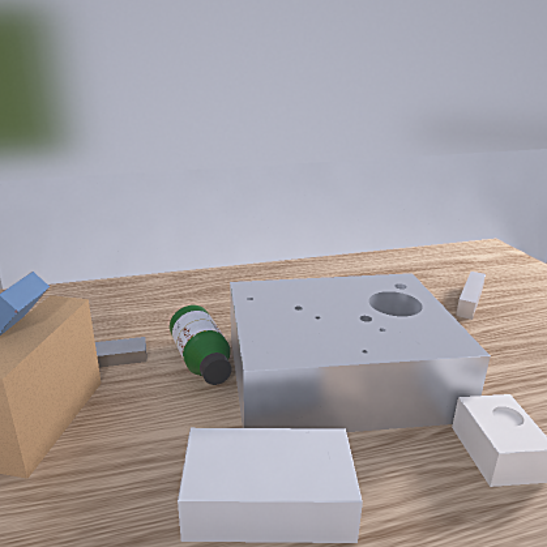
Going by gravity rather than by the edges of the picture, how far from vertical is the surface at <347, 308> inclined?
about 90 deg

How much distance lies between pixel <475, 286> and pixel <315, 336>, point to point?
about 322 millimetres

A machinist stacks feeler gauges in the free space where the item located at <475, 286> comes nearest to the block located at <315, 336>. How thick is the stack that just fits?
about 81 millimetres

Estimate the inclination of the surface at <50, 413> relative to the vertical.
about 0 deg

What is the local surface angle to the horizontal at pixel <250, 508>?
about 89 deg

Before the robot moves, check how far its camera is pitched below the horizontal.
about 25 deg

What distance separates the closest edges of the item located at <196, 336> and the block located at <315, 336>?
about 5 millimetres

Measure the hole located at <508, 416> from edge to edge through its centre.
about 24 millimetres

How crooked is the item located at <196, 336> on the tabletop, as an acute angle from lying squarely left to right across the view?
about 65 deg

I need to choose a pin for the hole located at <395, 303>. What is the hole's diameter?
about 55 millimetres

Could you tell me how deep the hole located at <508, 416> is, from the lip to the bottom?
about 4 millimetres

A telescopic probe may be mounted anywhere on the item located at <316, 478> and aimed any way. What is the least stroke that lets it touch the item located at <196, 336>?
about 91 millimetres

